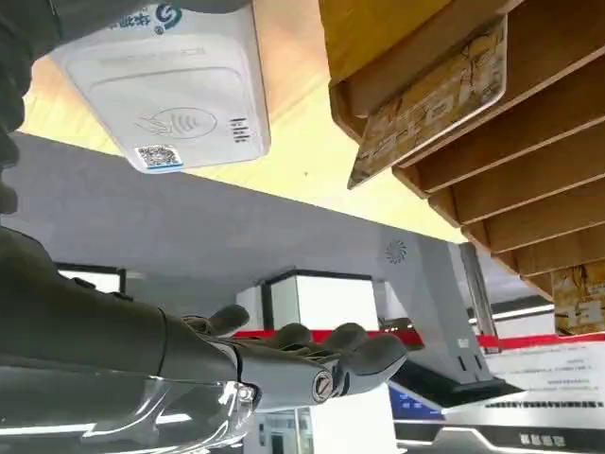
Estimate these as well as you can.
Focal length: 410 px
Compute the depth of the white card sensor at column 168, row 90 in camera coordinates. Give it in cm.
Its depth is about 19.4 centimeters.
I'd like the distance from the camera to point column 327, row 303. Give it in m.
I'd say 3.620 meters.
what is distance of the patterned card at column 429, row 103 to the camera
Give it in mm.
121 millimeters from the camera.
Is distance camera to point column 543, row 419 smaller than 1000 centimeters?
yep
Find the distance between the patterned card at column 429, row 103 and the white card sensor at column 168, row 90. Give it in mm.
It comes to 129 millimeters.
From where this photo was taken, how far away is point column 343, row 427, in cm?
Point column 343, row 427 sits about 327.2 centimeters away.
